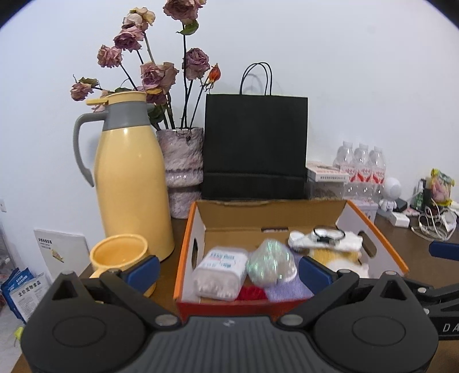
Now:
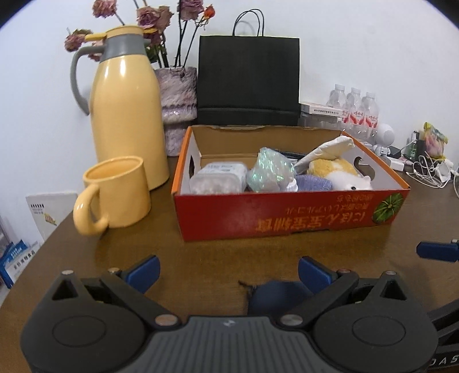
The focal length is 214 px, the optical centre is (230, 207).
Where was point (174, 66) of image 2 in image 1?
[180, 128]
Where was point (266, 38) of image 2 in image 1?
[274, 97]
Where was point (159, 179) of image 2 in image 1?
[164, 251]
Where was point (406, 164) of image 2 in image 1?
[412, 216]
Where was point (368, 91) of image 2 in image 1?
[375, 145]
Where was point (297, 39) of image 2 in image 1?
[306, 99]
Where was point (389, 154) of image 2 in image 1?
[395, 208]
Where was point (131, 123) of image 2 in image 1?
[136, 200]
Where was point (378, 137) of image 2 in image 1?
[385, 193]
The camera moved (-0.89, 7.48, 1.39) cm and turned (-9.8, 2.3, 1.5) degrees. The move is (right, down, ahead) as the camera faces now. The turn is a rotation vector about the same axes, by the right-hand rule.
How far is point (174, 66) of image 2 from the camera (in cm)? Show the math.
Same point in image 1: (180, 128)
Lens distortion: too large to triangulate
Depth by eye: about 42.1 cm
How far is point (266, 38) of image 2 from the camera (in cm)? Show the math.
Same point in image 1: (274, 97)
Lens distortion: too large to triangulate
Depth by eye: about 39.5 cm
